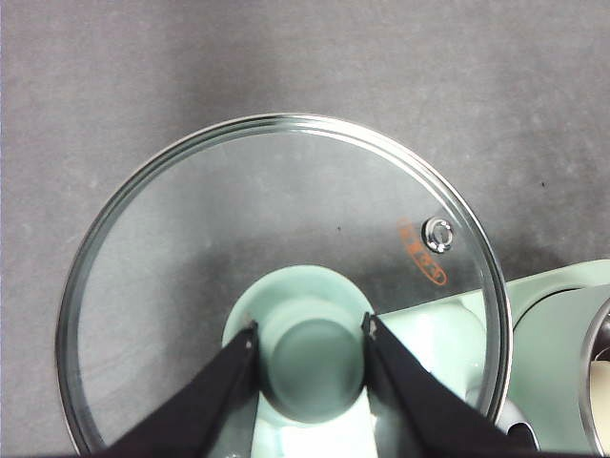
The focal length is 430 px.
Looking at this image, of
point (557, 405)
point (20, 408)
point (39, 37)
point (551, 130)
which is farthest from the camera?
point (551, 130)

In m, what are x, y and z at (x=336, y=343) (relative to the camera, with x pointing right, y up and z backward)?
(0.006, -0.028, -0.106)

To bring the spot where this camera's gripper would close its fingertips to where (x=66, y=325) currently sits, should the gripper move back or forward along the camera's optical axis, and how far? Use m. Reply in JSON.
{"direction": "forward", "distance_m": 0.018}

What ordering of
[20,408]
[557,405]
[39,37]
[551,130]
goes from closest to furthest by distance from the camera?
[557,405] → [20,408] → [39,37] → [551,130]

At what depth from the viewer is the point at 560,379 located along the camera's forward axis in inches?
11.05

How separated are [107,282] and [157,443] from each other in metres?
0.329

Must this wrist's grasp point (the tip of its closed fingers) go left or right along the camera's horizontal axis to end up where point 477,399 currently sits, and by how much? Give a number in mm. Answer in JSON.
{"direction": "right", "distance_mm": 58}

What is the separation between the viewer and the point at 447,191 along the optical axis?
0.165 metres

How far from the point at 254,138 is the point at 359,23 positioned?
1.198 ft

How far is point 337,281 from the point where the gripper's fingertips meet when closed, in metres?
0.016

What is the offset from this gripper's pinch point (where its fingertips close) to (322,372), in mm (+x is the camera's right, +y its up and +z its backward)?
(2, -4, 20)

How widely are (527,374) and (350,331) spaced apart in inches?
10.55

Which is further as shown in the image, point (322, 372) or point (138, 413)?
point (138, 413)

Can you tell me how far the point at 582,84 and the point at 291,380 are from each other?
528mm

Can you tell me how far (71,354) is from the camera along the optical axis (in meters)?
0.142

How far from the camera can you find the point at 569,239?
1.446ft

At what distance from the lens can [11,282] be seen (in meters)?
0.358

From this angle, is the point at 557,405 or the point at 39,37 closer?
the point at 557,405

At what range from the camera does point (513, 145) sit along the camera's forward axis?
0.454m

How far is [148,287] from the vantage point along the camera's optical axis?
0.367 meters

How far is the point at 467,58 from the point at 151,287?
39.7cm

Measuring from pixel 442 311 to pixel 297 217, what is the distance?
17.3 centimetres

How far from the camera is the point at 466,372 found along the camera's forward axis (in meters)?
0.247

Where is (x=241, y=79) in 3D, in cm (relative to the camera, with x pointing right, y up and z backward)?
(-6.9, 14.7, -42.6)

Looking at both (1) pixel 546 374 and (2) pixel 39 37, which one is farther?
(2) pixel 39 37

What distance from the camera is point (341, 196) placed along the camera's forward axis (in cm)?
40.6

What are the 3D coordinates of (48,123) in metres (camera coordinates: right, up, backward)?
(-0.236, 0.095, -0.390)
